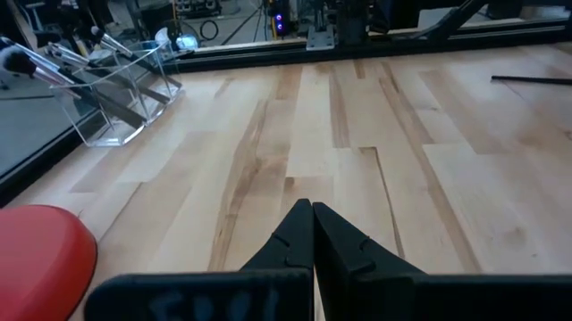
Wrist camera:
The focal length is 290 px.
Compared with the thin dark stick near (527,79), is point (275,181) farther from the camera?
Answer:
no
